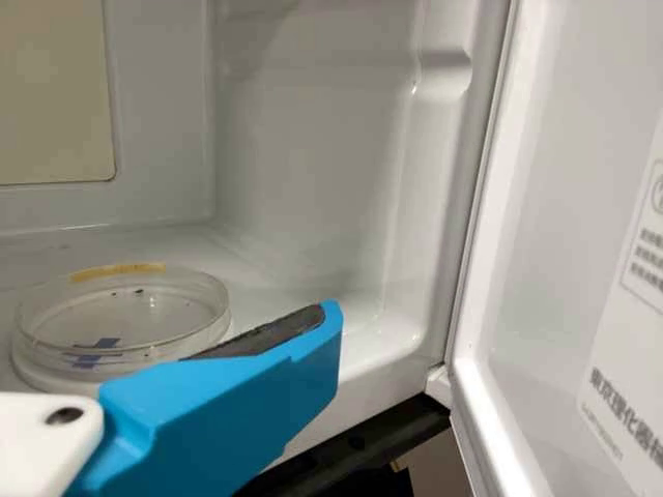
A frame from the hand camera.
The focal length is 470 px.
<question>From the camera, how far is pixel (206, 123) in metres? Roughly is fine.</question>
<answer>0.36 metres</answer>
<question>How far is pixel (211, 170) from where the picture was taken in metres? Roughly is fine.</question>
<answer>0.37 metres</answer>
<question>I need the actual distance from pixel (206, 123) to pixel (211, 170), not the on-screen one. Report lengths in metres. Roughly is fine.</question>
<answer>0.04 metres</answer>
